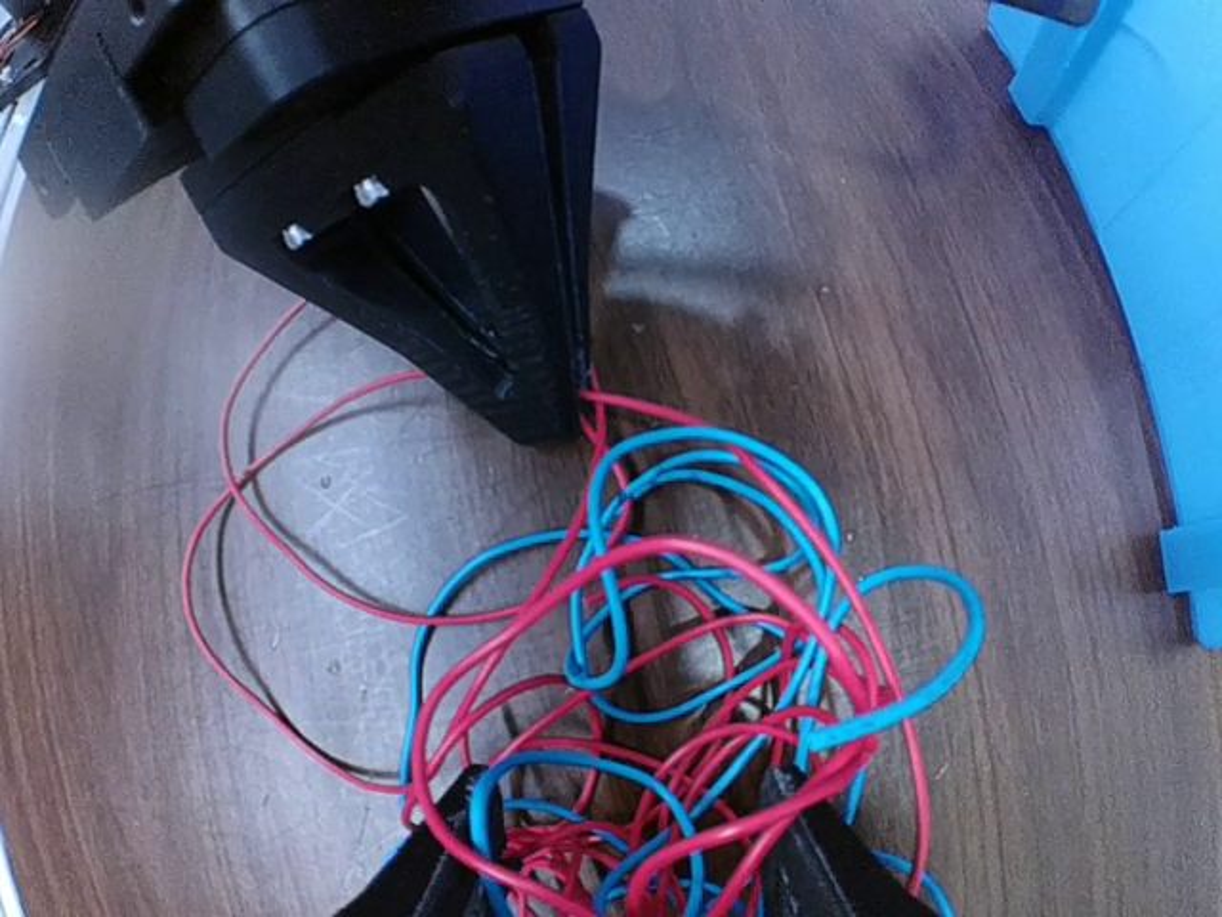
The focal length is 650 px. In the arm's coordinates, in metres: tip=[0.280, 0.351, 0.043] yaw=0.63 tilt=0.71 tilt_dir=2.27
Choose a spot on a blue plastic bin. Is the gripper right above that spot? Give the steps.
Blue plastic bin: at (1127, 86)
Where the gripper would land: (633, 793)
Error right in the picture ≈ 0.130 m
Error up in the picture ≈ 0.143 m
Picture right, in the arm's axes = (cos(yaw), sin(yaw)) = (cos(0.63), sin(0.63)) = (0.808, 0.589)
Picture up, in the arm's axes = (-sin(yaw), cos(yaw)) = (-0.589, 0.808)
Move = error right × picture right + error up × picture up = 0.130 × (0.808, 0.589) + 0.143 × (-0.589, 0.808) = (0.021, 0.192) m
New position = tip + move = (0.280, 0.351) + (0.021, 0.192) = (0.301, 0.543) m
Distance to move = √(0.021² + 0.192²) = 0.193 m
Lined up (within 0.02 m)? 0.193 ≥ 0.02, so no
